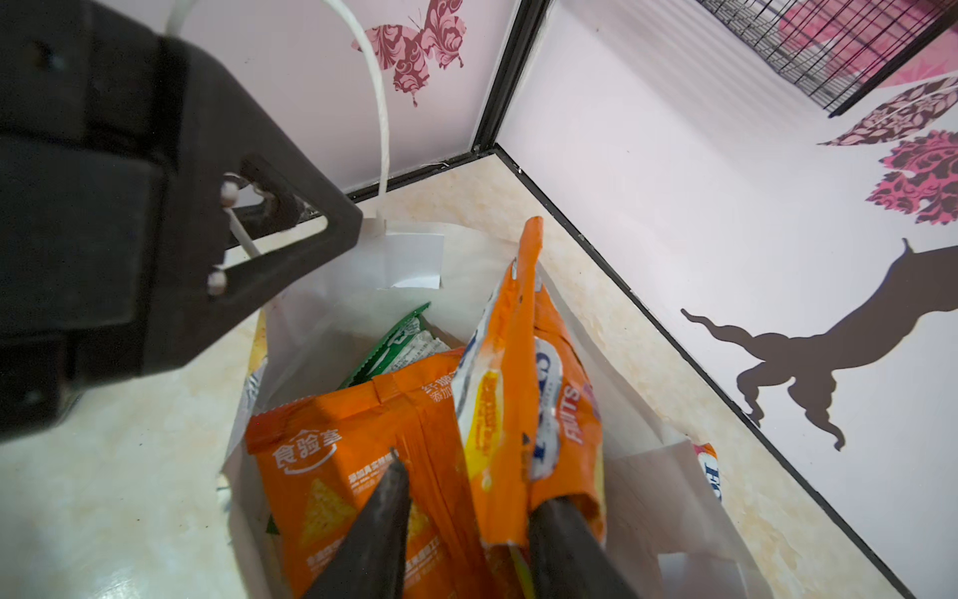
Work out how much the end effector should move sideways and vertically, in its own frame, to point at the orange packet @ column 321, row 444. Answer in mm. Left 61 mm, down 36 mm.
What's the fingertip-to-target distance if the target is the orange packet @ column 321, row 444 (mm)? About 81 mm.
